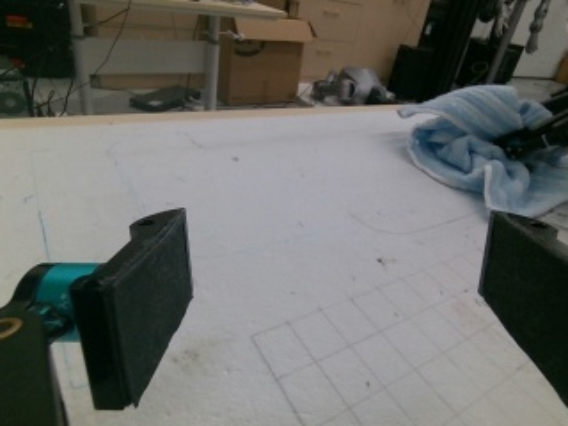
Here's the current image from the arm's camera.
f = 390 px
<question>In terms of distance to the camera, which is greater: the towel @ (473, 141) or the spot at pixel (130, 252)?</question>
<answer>the towel @ (473, 141)</answer>
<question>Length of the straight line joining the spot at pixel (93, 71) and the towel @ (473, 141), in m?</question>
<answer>1.697 m</answer>
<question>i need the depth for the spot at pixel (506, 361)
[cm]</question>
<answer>18.3 cm</answer>
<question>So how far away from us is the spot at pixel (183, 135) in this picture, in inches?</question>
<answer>14.0 in</answer>
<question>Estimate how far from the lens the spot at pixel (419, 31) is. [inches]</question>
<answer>121.7 in</answer>
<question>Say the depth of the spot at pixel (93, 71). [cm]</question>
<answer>163.8 cm</answer>
